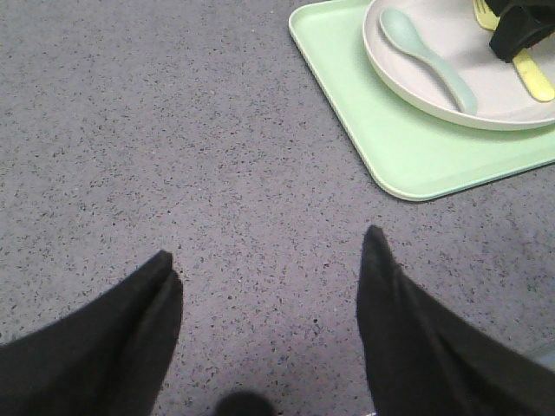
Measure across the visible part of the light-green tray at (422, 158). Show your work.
Real size ≈ 23.2 cm
Opposite edges: (295, 40), (500, 178)
Size in pixels = √((500 - 295)² + (178 - 40)²) = 247 px
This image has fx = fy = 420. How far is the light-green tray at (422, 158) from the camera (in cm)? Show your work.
Distance from the camera = focal length · real size / size in pixels = 420 · 23.2 / 247 = 39.4 cm
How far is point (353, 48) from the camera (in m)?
0.443
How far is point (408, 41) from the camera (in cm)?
42.7
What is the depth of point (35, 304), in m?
0.285
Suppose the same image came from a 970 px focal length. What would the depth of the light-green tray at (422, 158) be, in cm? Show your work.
Distance from the camera = focal length · real size / size in pixels = 970 · 23.2 / 247 = 91.1 cm
